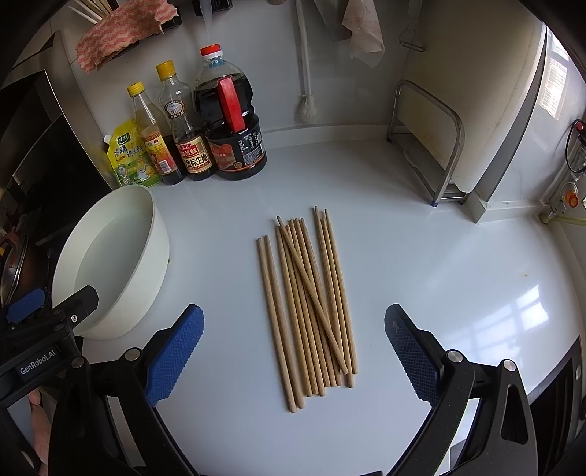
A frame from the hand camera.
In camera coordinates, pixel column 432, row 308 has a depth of 0.249 meters.
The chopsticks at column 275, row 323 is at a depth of 0.259 meters.
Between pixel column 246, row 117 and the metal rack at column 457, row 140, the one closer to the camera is the metal rack at column 457, row 140.
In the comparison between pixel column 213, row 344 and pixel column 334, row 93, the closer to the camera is pixel column 213, row 344.
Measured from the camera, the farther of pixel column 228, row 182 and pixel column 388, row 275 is pixel column 228, row 182.
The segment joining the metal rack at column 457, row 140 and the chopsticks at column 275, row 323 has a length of 0.350 meters.
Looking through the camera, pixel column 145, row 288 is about 0.250 meters away.
